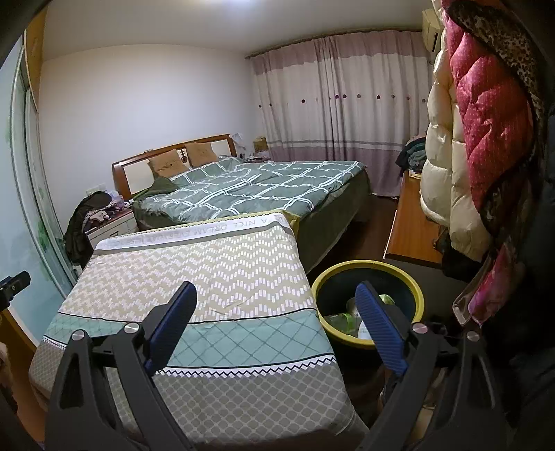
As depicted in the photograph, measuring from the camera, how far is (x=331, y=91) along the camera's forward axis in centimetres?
260.0

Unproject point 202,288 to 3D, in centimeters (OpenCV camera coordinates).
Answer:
(-13.9, 11.6, 37.7)

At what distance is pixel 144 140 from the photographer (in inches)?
84.33

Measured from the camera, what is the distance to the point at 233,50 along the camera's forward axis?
2672 millimetres

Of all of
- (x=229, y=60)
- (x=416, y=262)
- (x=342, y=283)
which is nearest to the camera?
(x=342, y=283)

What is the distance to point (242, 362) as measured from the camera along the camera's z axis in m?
0.23

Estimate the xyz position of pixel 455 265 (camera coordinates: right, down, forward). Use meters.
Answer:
(0.462, 0.100, 0.392)

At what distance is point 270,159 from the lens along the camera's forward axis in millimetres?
3597

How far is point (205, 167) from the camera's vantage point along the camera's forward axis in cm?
248.6

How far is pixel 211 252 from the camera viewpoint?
49.4cm

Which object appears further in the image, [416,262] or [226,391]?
[416,262]

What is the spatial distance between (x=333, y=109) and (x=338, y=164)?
1257mm

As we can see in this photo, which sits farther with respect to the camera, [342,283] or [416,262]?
[416,262]

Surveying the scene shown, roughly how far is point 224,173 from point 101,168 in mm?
1534

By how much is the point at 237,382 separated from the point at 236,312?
126 mm

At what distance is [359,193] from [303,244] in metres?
1.14

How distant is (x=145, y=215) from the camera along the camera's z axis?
67.24 inches

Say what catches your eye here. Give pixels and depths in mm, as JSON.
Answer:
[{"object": "wooden desk", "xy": [413, 229], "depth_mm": 805}]
